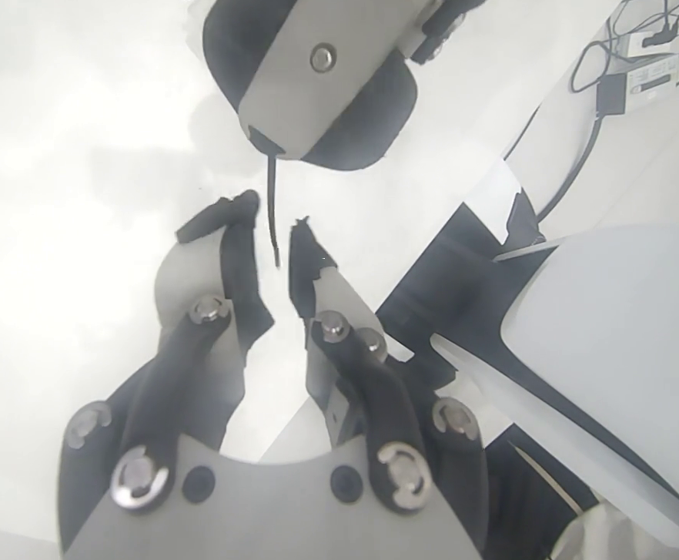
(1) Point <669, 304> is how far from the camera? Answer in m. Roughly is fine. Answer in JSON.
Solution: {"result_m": 0.29}
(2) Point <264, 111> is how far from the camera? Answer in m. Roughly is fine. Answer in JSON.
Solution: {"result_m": 0.07}
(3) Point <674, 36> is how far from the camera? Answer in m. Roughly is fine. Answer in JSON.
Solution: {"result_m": 1.27}
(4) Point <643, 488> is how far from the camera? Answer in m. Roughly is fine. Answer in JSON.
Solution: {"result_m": 0.29}
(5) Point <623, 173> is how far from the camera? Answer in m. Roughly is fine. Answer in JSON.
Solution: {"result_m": 1.47}
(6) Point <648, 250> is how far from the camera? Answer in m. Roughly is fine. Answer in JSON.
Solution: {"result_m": 0.32}
